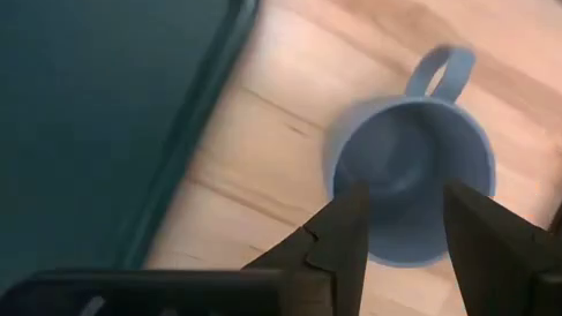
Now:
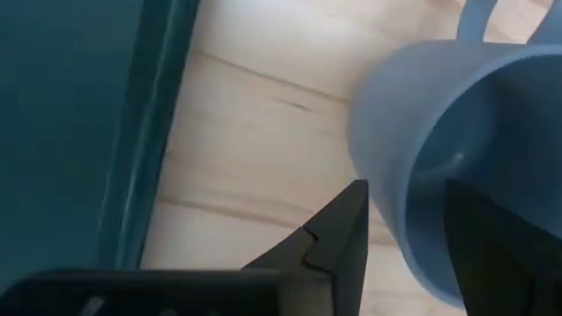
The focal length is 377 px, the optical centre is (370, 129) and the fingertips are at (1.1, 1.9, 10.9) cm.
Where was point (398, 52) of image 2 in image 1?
[366, 100]
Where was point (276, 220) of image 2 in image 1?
[261, 209]
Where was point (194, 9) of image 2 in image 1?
[239, 56]
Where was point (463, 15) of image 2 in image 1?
[410, 81]
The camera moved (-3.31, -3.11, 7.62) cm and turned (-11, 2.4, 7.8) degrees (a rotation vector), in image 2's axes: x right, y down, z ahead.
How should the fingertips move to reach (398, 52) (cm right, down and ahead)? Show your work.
In image 1: (366, 100)
Lens distortion: small
Without the rotation = (366, 100) rotated by (11, -2.4, -7.8) degrees = (341, 27)
Parallax in x = 341 − 398 = -57 px
Pixels from centre = 341 − 370 = -29 px
Depth = (focal length × move right − pixels from centre × move ahead) ÷ parallax = (377 × (-3.31) − (-29) × 7.62) ÷ (-57) = (-1247.87 − (-220.98)) ÷ (-57) = -1026.89 ÷ (-57) = 18.0 cm
Right of the camera = (x − centre x) × depth ÷ focal length = (398 − 370) × 18.0 ÷ 377 = 1.3 cm
Down from the camera = (y − centre y) × depth ÷ focal length = (52 − 129) × 18.0 ÷ 377 = -3.7 cm
From the fingertips = (right, down, depth) − fingertips = (1.3, -3.7, 18.0) − (1.1, 1.9, 10.9) = (0.2, -5.6, 7.1) cm
If I closed now, would that point be between the fingertips? no
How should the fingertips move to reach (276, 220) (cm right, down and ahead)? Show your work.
In image 1: (261, 209)
Lens distortion: small
Without the rotation = (261, 209) rotated by (11, -2.4, -7.8) degrees = (254, 151)
Parallax in y = 151 − 220 = -69 px
Pixels from centre = 151 − 129 = 22 px
Depth = (focal length × move down − pixels from centre × move ahead) ÷ parallax = (377 × (-3.11) − 22 × 7.62) ÷ (-69) = (-1172.47 − 167.64) ÷ (-69) = -1340.11 ÷ (-69) = 19.4 cm
Right of the camera = (x − centre x) × depth ÷ focal length = (276 − 370) × 19.4 ÷ 377 = -4.8 cm
Down from the camera = (y − centre y) × depth ÷ focal length = (220 − 129) × 19.4 ÷ 377 = 4.7 cm
From the fingertips = (right, down, depth) − fingertips = (-4.8, 4.7, 19.4) − (1.1, 1.9, 10.9) = (-5.9, 2.8, 8.5) cm
If I closed now, would that point be between the fingertips? no
